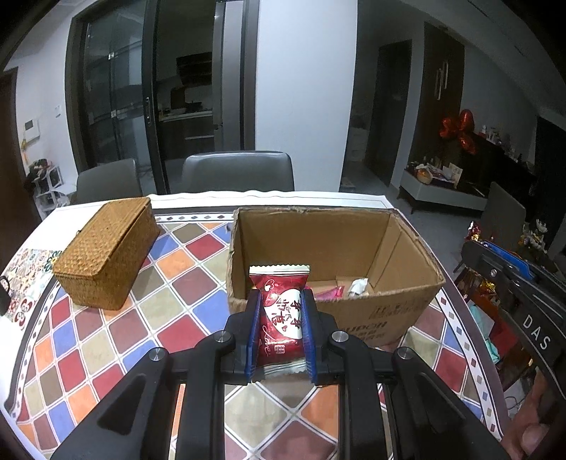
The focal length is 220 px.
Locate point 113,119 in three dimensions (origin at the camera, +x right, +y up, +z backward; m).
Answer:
(-1.240, 0.897, -1.068)

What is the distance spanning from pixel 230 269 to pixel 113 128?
1.75 meters

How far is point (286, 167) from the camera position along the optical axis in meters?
0.66

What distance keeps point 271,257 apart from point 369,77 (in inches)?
142.74

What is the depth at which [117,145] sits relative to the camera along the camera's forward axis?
3.944 ft

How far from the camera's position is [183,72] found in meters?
2.40

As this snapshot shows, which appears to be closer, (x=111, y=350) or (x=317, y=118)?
(x=111, y=350)

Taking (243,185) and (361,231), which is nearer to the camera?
(361,231)

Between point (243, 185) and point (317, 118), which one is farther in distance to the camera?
point (317, 118)

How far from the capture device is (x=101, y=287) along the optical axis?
25.9 centimetres

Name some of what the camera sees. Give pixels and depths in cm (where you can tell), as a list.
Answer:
- wicker basket (105, 253): 27.8 cm
- box (357, 314): 19.1 cm
- red packet (281, 318): 10.0 cm
- pink wrapper (327, 292)
- table (117, 329): 26.7 cm

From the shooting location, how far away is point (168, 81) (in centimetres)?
247.3

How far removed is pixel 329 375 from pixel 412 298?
0.563ft

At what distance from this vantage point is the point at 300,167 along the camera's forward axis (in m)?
1.37

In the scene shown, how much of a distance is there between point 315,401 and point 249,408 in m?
0.08

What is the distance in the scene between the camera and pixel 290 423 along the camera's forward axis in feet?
0.63

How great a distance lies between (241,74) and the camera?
3.334 ft

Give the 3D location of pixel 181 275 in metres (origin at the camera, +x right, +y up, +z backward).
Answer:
(-0.185, -0.066, -0.375)
